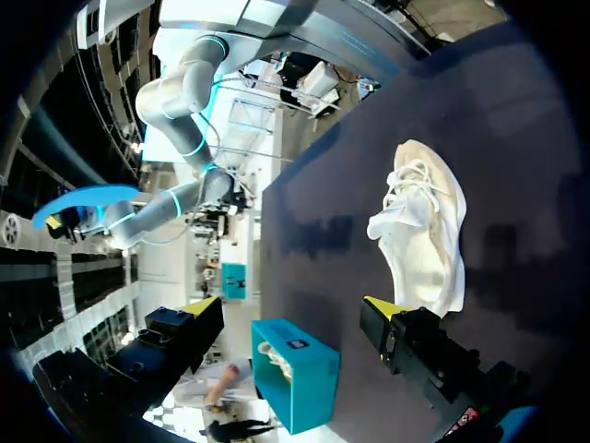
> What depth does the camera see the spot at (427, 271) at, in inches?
Seen from the camera, the spot at (427, 271) lies at a depth of 8.5 inches.
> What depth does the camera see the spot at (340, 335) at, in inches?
Seen from the camera, the spot at (340, 335) lies at a depth of 16.9 inches.
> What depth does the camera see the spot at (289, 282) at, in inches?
Seen from the camera, the spot at (289, 282) lies at a depth of 27.8 inches.
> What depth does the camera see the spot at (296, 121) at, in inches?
Seen from the camera, the spot at (296, 121) lies at a depth of 100.9 inches.
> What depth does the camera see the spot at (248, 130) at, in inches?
Seen from the camera, the spot at (248, 130) lies at a depth of 127.8 inches.
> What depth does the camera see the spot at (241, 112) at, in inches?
Seen from the camera, the spot at (241, 112) lies at a depth of 113.9 inches.
